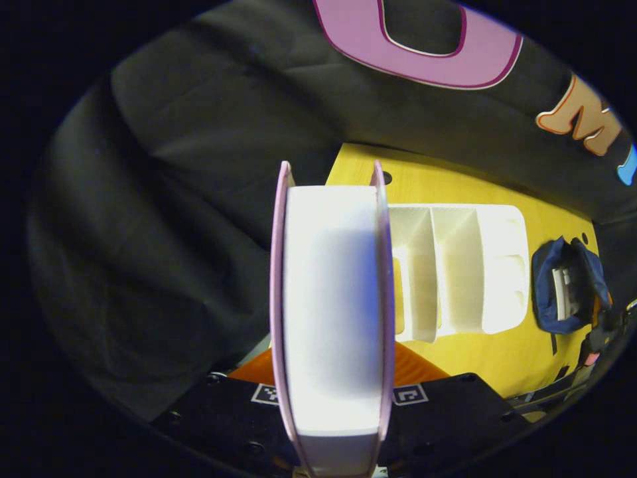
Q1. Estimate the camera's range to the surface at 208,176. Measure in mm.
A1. It's about 435 mm away.

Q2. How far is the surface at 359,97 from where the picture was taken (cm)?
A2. 31.8 cm or so.

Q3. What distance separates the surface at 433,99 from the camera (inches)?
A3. The depth is 10.1 in.

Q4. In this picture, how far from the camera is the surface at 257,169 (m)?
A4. 0.504 m.

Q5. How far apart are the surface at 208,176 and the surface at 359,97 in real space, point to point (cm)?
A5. Looks like 38.0 cm.

